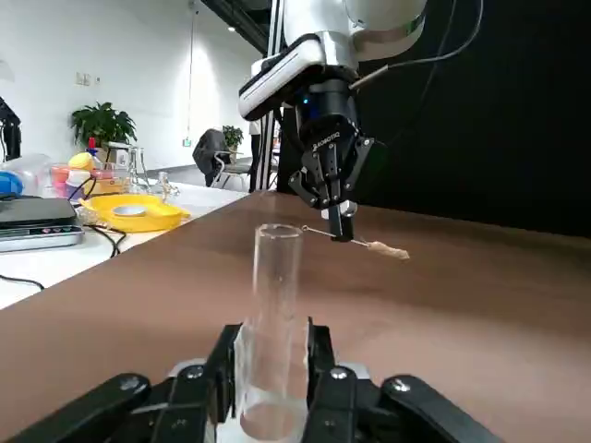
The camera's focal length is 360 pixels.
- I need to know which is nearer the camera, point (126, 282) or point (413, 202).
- point (126, 282)
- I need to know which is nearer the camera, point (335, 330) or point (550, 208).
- point (335, 330)
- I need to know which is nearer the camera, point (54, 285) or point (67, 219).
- point (54, 285)
